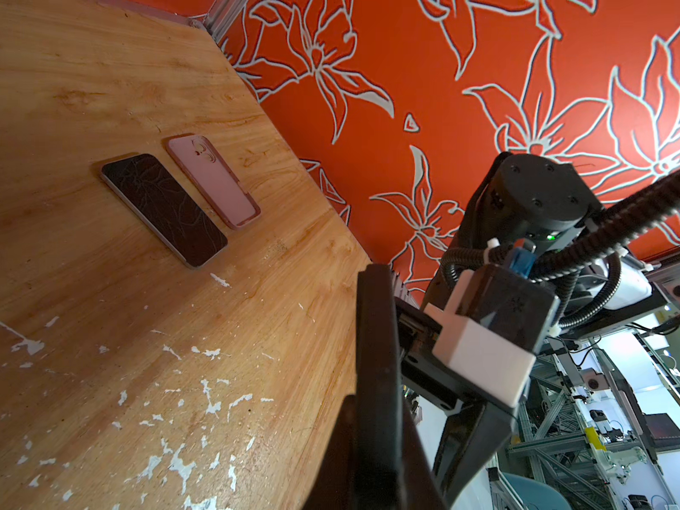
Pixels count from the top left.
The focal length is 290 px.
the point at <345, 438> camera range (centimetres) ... 7.4
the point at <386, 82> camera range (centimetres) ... 63.4
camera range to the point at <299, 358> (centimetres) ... 44.9
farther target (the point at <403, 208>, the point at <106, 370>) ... point at <403, 208>
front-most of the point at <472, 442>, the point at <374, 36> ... point at <472, 442>
